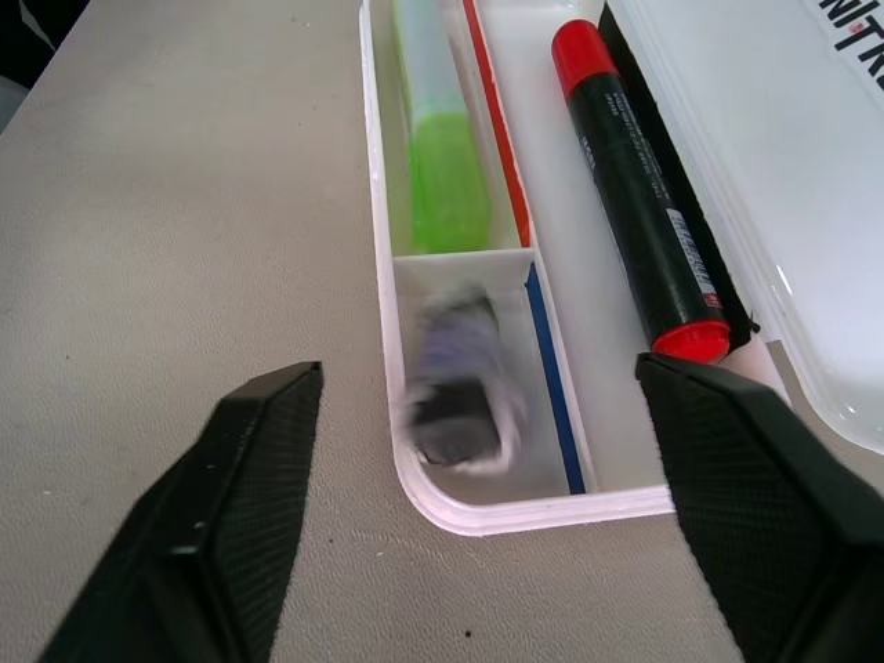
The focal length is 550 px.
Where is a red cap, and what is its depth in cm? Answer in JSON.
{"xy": [582, 55], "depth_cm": 18.9}
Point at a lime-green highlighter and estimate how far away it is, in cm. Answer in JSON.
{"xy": [449, 189], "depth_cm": 16.0}
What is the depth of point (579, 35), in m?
0.194
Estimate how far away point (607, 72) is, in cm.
18.3
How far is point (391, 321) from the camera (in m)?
0.145
